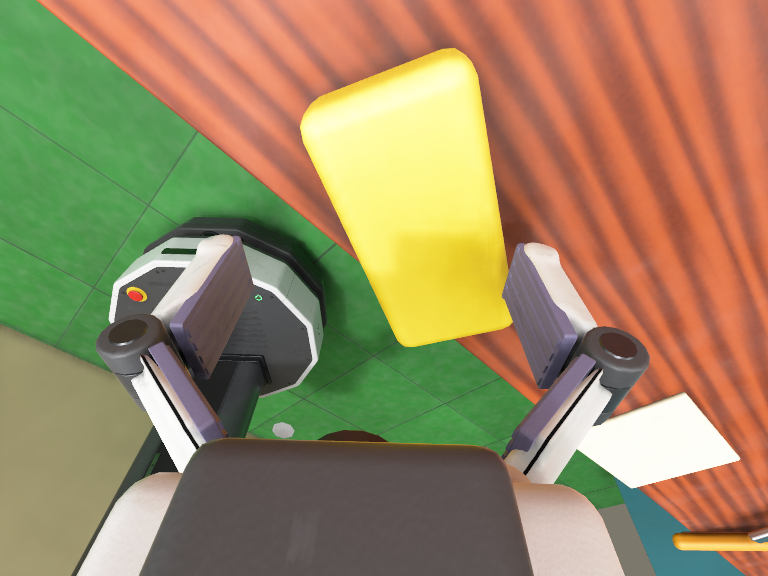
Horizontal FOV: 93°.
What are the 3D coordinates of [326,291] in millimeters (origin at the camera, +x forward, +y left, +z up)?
(1226, 193, -12)

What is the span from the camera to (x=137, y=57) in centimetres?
13.0

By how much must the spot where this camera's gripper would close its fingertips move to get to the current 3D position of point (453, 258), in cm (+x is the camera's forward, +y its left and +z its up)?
(1.0, -3.0, 0.3)

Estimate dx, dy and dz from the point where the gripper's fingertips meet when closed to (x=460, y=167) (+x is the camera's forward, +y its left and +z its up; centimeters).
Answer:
(-1.4, -2.8, 3.2)

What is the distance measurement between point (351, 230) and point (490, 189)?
0.053 metres

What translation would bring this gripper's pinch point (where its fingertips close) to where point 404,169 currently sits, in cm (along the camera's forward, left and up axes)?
(-1.3, -0.9, 3.2)

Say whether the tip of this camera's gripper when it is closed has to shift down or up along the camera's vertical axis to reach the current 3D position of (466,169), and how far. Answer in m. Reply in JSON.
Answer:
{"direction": "up", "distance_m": 0.031}

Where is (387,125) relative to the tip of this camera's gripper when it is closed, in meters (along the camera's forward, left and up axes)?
(-0.022, -0.003, 0.042)

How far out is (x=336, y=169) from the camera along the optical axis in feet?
0.407

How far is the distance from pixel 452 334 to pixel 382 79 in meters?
0.112

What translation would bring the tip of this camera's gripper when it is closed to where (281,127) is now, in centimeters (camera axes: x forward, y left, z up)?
(0.8, 3.8, 5.5)

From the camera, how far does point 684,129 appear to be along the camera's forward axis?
14.1 centimetres

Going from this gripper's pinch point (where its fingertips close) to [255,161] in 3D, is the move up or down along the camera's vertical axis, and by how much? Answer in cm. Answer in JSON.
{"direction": "up", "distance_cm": 4.5}

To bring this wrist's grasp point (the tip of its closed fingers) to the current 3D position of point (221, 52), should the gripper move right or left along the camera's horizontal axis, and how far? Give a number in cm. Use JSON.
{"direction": "left", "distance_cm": 5.5}

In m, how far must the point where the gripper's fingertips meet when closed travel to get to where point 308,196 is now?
0.053

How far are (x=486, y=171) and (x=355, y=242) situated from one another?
5.5 cm

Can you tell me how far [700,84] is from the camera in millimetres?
131

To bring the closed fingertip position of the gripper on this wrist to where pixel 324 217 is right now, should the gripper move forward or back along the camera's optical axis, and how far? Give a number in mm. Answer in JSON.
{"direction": "forward", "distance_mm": 34}

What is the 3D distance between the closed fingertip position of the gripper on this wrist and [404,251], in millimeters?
15

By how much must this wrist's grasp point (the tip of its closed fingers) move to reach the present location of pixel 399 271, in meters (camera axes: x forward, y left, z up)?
(0.015, -0.009, -0.002)
